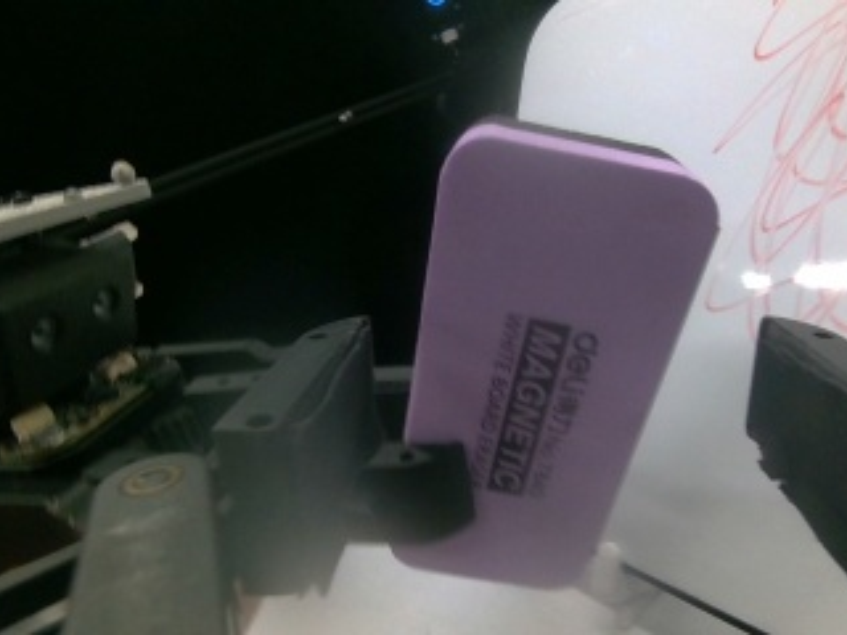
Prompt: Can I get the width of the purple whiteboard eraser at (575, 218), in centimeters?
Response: 4.8 centimeters

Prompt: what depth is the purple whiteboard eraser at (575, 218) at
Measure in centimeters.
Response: 10.1 centimeters

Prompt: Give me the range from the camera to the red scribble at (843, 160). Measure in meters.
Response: 0.188 meters

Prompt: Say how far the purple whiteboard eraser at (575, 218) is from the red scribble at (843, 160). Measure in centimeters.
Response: 13.5 centimeters

